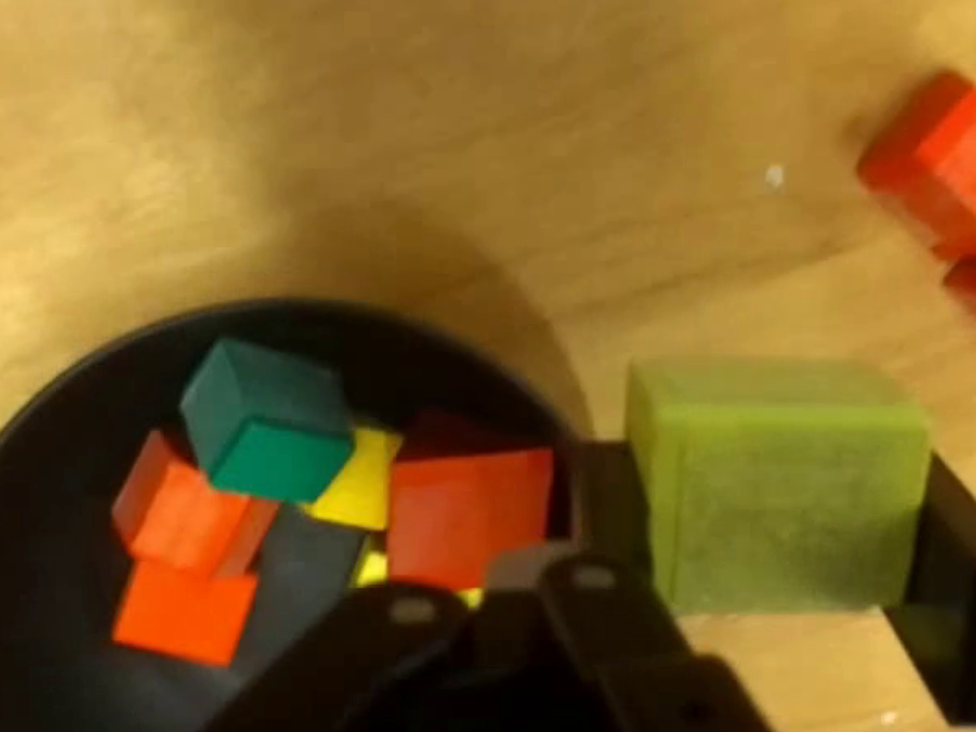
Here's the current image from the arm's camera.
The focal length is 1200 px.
<question>On the horizontal interval spanning the centers of the teal cube @ column 267, row 423 and the green cube @ column 778, row 482, which end, right or left, is the green cube @ column 778, row 482 at?
Options: left | right</question>
<answer>right</answer>
<question>Pulled directly away from the camera, would the green cube @ column 778, row 482 lead the way ahead of the yellow cube @ column 352, row 478?
Options: yes | no</question>
<answer>no</answer>
<question>To get the teal cube @ column 267, row 423 sharp after focusing on the green cube @ column 778, row 482, would the focus have to move farther out?
Options: no | yes</question>
<answer>yes</answer>
<question>If a card slides sideways across the lens and the green cube @ column 778, row 482 is still visible after the teal cube @ column 267, row 423 is hidden, which side did the card come from, left or right?
Options: left | right</question>
<answer>left</answer>
